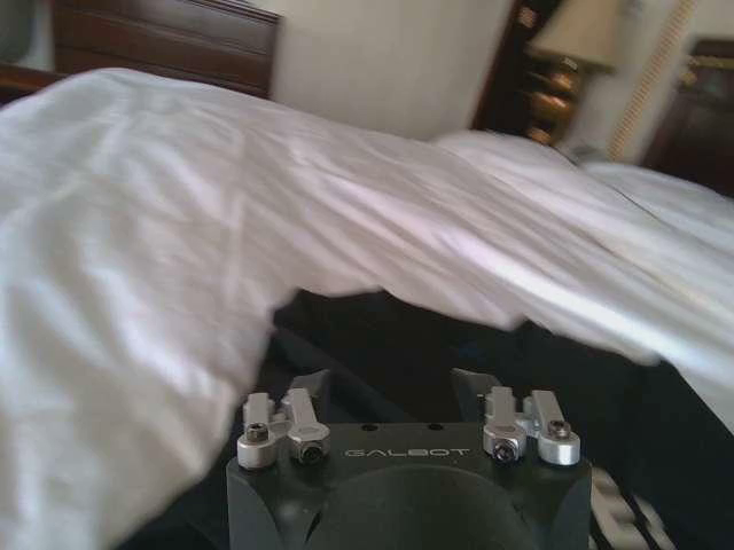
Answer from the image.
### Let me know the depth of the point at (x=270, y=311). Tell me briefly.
About 0.41 metres from the camera.

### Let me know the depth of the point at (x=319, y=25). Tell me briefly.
About 3.00 metres from the camera.

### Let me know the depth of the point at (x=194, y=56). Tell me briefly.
About 2.51 metres from the camera.

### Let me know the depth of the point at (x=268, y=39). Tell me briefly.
About 2.56 metres from the camera.

